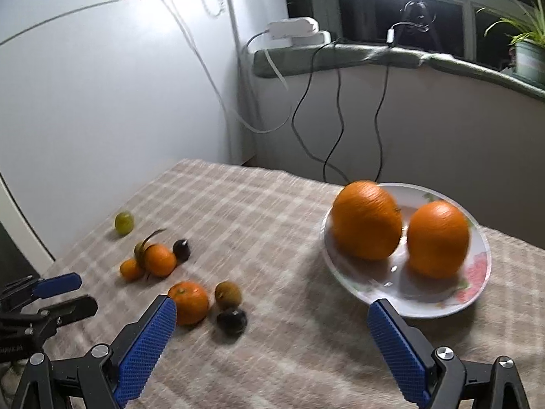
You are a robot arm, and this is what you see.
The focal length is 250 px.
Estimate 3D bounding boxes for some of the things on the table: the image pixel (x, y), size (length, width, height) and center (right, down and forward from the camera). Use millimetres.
1. brown round fruit: [228, 295], [22, 20, 21], [-38, 84, 211] mm

